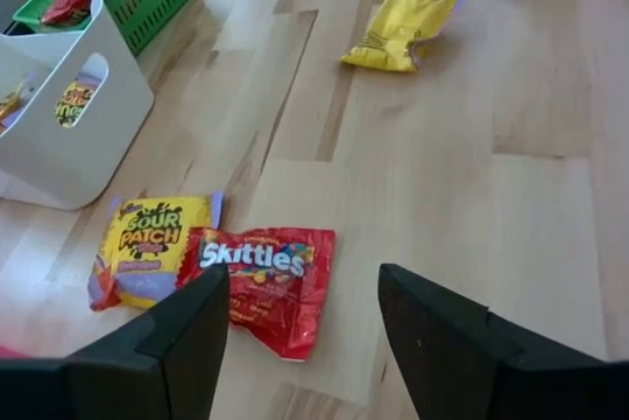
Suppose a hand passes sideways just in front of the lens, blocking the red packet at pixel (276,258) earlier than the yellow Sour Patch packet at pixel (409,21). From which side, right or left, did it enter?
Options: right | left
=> left
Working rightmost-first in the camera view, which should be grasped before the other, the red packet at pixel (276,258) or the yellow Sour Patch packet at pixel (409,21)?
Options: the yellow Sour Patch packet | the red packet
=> the yellow Sour Patch packet
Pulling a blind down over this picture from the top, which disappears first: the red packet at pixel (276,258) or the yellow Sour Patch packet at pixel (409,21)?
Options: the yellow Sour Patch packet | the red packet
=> the yellow Sour Patch packet
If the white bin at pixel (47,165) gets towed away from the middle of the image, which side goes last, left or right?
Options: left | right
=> right
